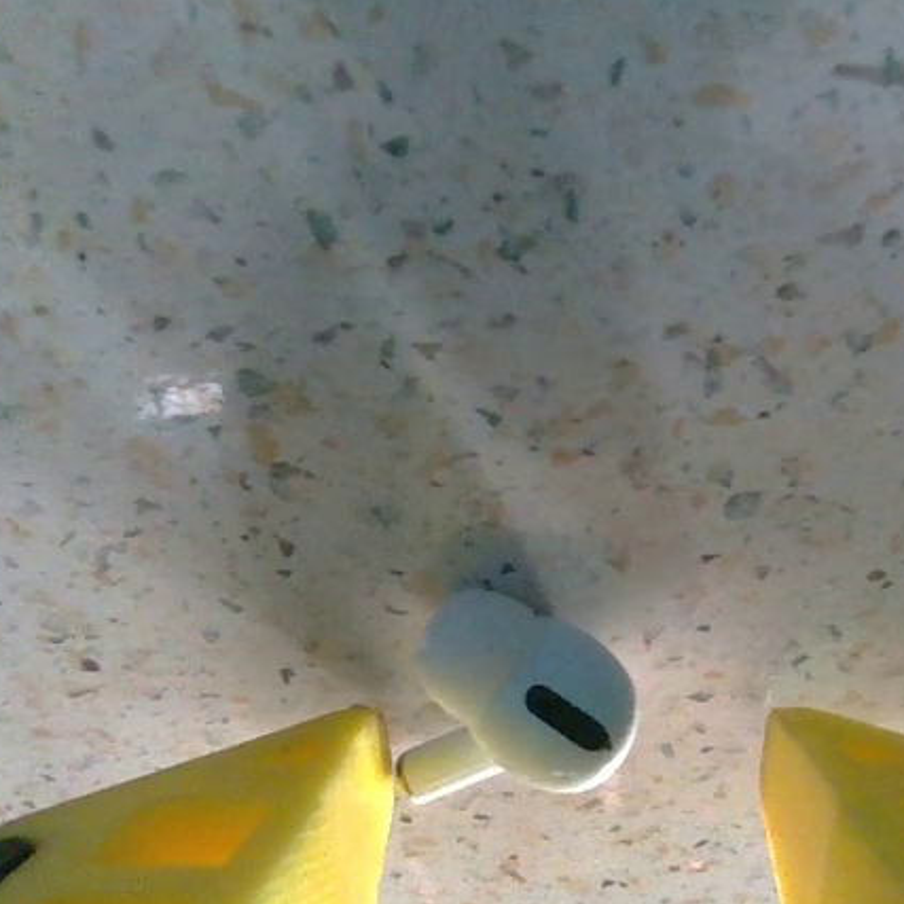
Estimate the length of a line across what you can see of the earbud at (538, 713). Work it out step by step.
Actual size ≈ 2.2 cm
Endpoints: (428, 691), (633, 732)
Size in the image = √((633 - 428)² + (732 - 691)²) = 209 px
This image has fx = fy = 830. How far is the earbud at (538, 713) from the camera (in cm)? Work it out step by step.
Depth = focal length × actual size / size in the image = 830 × 2.2 / 209 = 8.7 cm
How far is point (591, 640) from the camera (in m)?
0.09
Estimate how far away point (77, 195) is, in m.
0.06
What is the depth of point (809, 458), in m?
0.07
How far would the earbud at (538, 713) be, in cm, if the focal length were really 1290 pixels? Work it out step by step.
Depth = focal length × actual size / size in the image = 1290 × 2.2 / 209 = 13.6 cm
